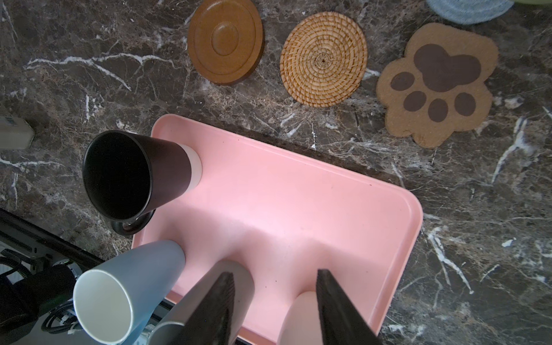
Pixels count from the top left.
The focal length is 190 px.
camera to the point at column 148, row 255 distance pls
25.6 centimetres
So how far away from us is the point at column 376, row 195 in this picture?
24.2 centimetres
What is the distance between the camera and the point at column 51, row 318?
36.4 centimetres
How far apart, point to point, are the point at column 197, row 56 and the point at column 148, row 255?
26.1 centimetres
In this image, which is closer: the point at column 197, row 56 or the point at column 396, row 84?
the point at column 396, row 84
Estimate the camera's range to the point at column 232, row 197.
28.4 centimetres
